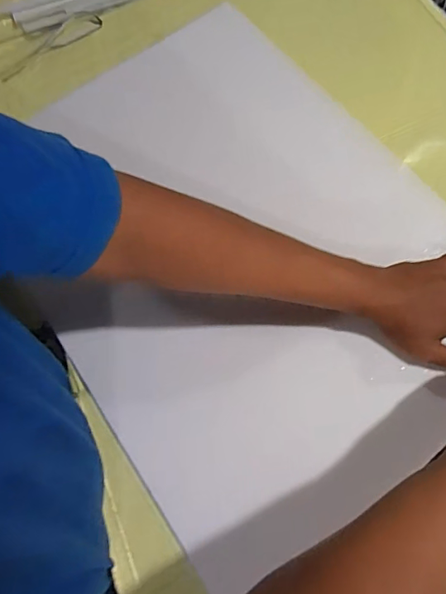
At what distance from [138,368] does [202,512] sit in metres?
0.149

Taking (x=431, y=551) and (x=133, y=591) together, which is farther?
(x=133, y=591)

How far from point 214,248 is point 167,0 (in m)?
0.491

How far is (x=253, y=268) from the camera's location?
1.204ft

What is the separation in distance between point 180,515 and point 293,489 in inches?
4.17

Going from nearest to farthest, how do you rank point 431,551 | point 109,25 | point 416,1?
1. point 431,551
2. point 416,1
3. point 109,25

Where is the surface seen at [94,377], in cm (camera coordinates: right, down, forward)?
(-12.8, 7.8, 49.5)

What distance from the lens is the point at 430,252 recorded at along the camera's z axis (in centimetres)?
44.7

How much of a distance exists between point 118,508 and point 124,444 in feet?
0.177

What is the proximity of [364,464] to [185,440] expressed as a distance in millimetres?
172

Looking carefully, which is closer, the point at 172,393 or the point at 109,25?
the point at 172,393

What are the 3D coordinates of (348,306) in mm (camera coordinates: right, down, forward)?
(117, 7, 405)

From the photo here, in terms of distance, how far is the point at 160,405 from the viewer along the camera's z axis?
0.483 meters

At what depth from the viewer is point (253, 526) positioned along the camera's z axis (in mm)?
426

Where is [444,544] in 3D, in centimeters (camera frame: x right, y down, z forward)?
(12.6, 13.8, 25.9)

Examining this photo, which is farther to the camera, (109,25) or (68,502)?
(109,25)

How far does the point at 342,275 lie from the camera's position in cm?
39.8

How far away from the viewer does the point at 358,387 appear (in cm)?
44.3

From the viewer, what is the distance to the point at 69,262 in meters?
0.310

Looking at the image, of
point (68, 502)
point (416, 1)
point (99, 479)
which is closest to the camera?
point (68, 502)

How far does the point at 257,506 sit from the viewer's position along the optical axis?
0.433 m

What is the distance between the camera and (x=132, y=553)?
1.462 ft

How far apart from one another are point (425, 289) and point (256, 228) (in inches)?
7.02
